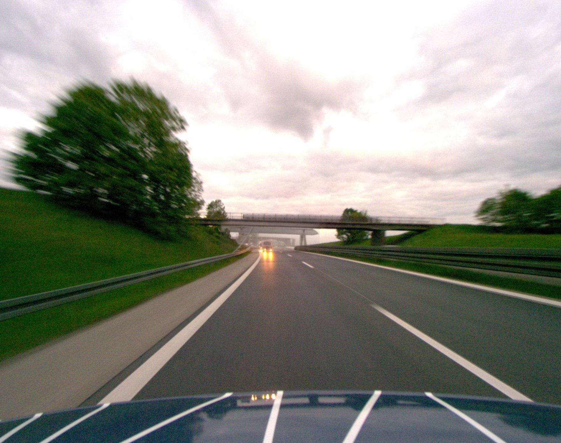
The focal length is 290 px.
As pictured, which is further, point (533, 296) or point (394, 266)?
point (394, 266)

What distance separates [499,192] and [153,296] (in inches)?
2552

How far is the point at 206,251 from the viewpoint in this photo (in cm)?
3293

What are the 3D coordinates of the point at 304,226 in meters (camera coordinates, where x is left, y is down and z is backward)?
(-4.79, 1.13, -57.75)

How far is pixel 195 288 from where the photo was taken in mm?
11190

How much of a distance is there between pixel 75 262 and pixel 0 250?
2.78 m

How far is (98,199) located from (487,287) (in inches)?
935

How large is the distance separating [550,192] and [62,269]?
71598mm

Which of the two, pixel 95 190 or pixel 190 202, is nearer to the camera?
pixel 95 190

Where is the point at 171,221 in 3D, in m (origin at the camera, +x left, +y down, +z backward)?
(10.48, 0.08, -27.77)

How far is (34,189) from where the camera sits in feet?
69.9

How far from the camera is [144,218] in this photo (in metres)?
24.4

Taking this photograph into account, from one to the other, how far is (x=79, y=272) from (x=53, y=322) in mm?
7107

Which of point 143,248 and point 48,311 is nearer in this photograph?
point 48,311

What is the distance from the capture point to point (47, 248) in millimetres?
12132

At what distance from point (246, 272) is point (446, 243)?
35.3 m

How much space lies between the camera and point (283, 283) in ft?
39.2

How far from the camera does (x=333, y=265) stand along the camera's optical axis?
66.8ft

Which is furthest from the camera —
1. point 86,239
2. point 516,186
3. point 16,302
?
point 516,186

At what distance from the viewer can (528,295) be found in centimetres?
794

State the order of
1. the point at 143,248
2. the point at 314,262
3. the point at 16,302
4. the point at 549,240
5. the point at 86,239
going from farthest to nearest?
the point at 549,240
the point at 314,262
the point at 143,248
the point at 86,239
the point at 16,302

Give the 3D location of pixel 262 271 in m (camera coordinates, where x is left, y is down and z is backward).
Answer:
(1.09, 3.10, -17.64)

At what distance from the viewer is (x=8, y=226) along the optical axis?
12.3 metres
